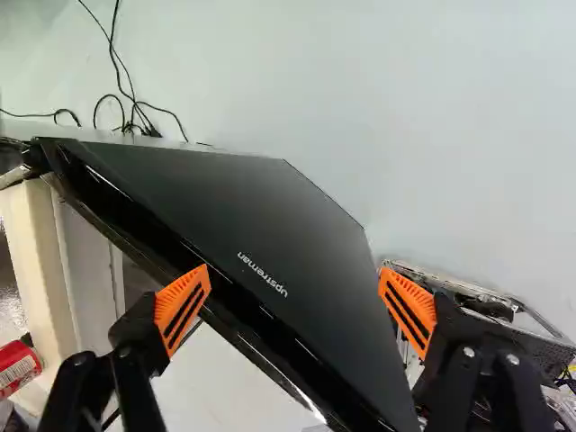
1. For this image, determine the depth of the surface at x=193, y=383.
about 1.38 m
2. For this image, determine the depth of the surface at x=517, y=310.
about 0.77 m
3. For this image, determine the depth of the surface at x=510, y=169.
about 0.74 m
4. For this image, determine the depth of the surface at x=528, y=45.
about 0.65 m
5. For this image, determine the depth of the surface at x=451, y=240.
about 0.83 m
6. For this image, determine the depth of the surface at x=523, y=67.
about 0.67 m
